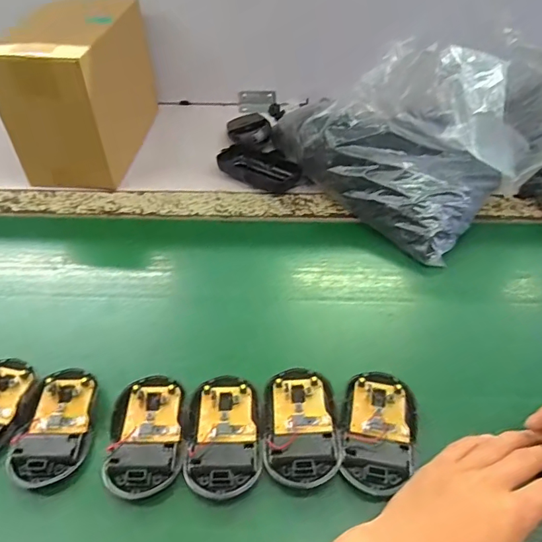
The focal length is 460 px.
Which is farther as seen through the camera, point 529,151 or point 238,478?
point 529,151

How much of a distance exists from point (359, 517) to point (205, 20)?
0.975 meters

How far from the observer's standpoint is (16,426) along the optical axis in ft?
1.208

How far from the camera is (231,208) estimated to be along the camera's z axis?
22.03 inches

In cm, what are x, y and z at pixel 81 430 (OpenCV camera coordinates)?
(-15.2, 12.8, 36.8)

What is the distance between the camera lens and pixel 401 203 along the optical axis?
48.9 cm

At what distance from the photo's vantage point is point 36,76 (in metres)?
0.496

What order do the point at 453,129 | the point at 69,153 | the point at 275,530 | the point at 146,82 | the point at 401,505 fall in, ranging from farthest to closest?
the point at 146,82 > the point at 69,153 > the point at 453,129 > the point at 275,530 > the point at 401,505

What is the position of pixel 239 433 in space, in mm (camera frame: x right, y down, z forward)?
(-24, 127, 358)

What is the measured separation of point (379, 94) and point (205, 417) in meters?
0.410

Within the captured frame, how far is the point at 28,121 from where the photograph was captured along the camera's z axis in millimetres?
537

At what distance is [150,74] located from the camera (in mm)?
683

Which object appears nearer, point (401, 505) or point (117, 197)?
point (401, 505)

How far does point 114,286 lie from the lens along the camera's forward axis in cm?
48.3

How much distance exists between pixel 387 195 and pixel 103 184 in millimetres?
349

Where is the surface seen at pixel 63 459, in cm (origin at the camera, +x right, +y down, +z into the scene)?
(-15.5, 14.1, 34.3)

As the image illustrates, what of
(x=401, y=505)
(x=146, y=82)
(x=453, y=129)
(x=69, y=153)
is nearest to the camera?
(x=401, y=505)

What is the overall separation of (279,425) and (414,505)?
0.373 ft

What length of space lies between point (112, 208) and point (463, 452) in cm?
45.7

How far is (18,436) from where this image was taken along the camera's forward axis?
0.359 meters

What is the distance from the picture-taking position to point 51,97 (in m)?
0.509

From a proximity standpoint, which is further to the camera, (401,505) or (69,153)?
(69,153)

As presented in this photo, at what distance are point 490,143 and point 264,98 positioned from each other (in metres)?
0.394
